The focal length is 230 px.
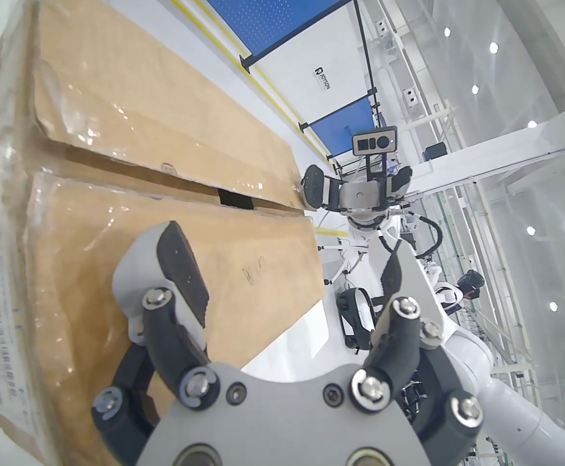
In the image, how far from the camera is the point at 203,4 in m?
1.649

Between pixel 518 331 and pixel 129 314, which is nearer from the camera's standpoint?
pixel 129 314

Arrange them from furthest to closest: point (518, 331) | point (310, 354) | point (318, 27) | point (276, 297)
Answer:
point (518, 331) → point (318, 27) → point (310, 354) → point (276, 297)

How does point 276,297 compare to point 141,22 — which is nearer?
point 276,297

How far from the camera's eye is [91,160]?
0.105 m

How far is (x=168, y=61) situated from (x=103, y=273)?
0.515 feet

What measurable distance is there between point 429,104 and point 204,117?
6202 millimetres

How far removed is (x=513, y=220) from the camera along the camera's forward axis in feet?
15.049

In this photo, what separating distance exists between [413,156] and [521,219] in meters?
2.539

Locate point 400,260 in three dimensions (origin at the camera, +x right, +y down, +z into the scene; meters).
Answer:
(0.053, 0.012, 0.103)

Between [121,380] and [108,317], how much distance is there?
0.034 m

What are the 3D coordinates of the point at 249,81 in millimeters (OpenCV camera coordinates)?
(-334, -1532, 2281)

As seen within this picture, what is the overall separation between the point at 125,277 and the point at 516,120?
609.7 cm

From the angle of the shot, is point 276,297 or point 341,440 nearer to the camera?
point 341,440

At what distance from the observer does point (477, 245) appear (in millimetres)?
4818

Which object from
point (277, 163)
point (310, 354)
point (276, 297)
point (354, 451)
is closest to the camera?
point (354, 451)

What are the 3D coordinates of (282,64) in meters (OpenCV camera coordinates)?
(0.000, -1.722, 2.301)

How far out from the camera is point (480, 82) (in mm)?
4332

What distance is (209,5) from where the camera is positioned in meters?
1.665

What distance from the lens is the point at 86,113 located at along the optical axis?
0.100 metres

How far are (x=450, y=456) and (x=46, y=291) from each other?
0.136 m

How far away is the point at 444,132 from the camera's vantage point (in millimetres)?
4775

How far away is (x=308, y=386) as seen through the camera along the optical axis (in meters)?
0.061
